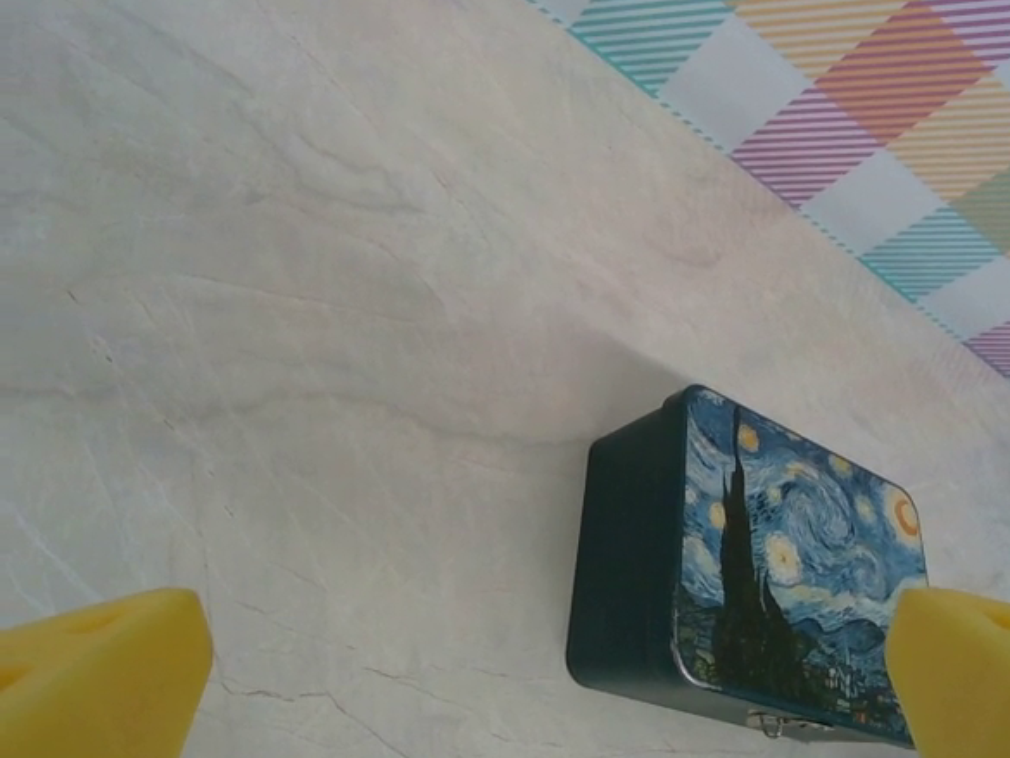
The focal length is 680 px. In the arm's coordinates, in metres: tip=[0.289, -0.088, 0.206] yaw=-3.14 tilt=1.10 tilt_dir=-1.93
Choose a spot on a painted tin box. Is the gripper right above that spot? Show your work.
Painted tin box: pixel (746, 562)
Going straight down, the gripper lands at: (228, 708)
Gap right in the image: about 0.176 m
Gap up in the image: about 0.057 m
Image right, in the arm's axes = (cos(yaw), sin(yaw)) = (cos(-3.14), sin(-3.14)) = (-1.000, -0.002)
Image up, in the arm's axes = (-sin(yaw), cos(yaw)) = (0.002, -1.000)
Move = gap right * image right + gap up * image up = 0.176 * (-1.000, -0.002) + 0.057 * (0.002, -1.000) = (-0.176, -0.057) m
New position = tip + move = (0.289, -0.088) + (-0.176, -0.057) = (0.113, -0.145) m
Distance to move = sqrt((-0.176)^2 + (-0.057)^2) = 0.185 m
Lined up (within 0.02 m)? 0.185 >= 0.02, so no
